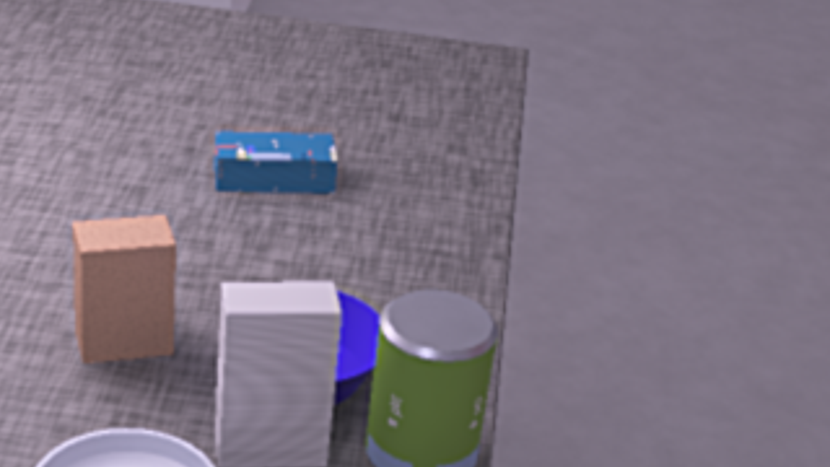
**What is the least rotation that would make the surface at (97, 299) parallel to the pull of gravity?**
0 degrees

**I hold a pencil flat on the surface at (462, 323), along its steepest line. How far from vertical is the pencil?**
90 degrees

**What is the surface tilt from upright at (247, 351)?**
0 degrees

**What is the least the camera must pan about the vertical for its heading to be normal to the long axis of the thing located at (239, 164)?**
8 degrees

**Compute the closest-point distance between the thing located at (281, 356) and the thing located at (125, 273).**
94 mm

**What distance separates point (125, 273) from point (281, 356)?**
153 mm

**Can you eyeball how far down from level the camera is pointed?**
32 degrees

